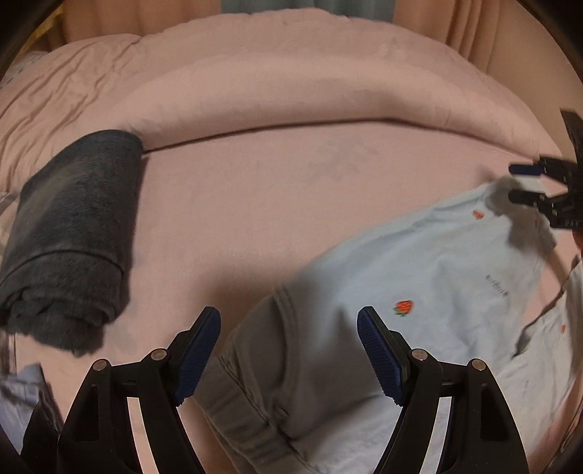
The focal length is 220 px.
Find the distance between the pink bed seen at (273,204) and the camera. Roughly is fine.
22 centimetres.
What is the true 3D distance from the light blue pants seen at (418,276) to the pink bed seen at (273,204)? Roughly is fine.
15 centimetres.
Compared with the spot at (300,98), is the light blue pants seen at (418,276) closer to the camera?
Yes.
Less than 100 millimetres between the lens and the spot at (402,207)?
No.
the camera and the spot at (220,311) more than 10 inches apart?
No.
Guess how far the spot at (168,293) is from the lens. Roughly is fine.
18 centimetres.
